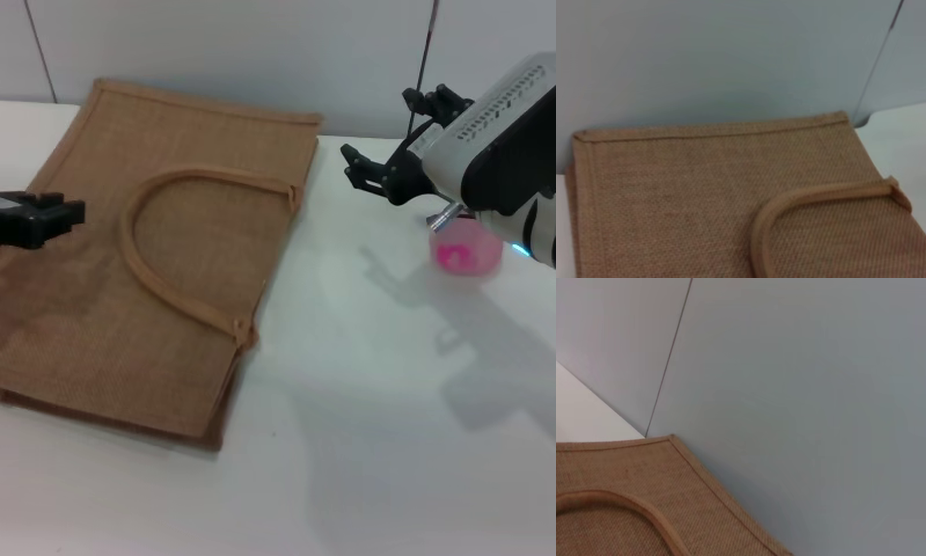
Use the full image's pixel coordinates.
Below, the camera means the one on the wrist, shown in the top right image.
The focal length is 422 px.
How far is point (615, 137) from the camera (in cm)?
34.8
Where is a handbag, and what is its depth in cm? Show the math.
Pixel: (712, 188)
Edges: (568, 195), (905, 195)
Apparent size = 905 - 568 = 337 px
Real size ≈ 26.4 cm
Depth = focal length * real size / apparent size = 422 * 26.4 / 337 = 33.1 cm
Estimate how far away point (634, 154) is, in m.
0.342
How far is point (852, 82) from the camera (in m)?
0.487
